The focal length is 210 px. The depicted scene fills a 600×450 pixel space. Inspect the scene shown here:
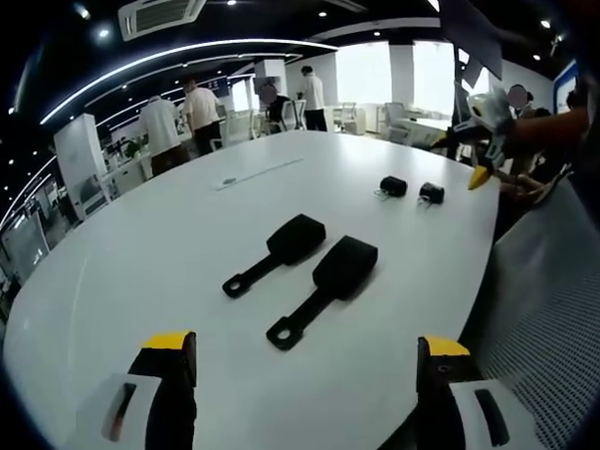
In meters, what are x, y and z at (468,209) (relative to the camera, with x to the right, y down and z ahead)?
(0.357, -0.038, 0.344)

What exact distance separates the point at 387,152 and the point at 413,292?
1.916 ft

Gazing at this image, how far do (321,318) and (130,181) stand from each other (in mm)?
3247

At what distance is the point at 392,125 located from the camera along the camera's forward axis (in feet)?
8.075

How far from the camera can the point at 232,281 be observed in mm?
249

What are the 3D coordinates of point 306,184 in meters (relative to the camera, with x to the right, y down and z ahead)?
(0.016, -0.092, 0.476)

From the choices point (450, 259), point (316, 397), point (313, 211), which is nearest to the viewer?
point (316, 397)

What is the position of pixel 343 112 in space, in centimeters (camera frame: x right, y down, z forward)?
(86.7, -227.4, 376.9)

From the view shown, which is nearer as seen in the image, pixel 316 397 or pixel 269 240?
pixel 316 397

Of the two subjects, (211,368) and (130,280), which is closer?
(211,368)

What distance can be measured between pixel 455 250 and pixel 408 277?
0.358 ft

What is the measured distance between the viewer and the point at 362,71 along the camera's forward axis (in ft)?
11.364

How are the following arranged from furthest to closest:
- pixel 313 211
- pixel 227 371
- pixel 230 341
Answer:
pixel 313 211
pixel 230 341
pixel 227 371

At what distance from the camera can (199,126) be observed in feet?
6.842

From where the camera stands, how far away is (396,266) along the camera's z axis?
0.251m

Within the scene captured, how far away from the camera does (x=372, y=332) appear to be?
182 millimetres

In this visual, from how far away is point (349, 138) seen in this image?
0.855 m

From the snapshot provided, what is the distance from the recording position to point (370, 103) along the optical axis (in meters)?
3.712

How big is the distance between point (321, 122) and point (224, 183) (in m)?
2.946

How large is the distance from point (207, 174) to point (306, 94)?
9.603 feet

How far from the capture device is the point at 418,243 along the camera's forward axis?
0.281 meters

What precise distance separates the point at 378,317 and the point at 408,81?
4.448 m

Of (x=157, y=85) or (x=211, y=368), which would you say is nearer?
(x=211, y=368)
